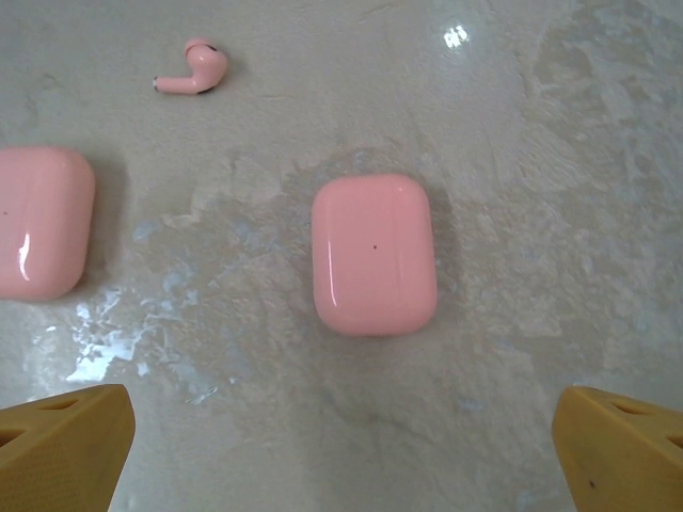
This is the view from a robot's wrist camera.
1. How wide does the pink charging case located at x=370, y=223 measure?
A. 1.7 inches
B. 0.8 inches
A. 1.7 inches
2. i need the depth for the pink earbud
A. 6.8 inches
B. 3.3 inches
A. 6.8 inches
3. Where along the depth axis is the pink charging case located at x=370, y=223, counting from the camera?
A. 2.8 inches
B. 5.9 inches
B. 5.9 inches
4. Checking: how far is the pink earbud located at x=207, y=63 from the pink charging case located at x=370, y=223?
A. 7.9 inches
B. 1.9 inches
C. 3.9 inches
C. 3.9 inches
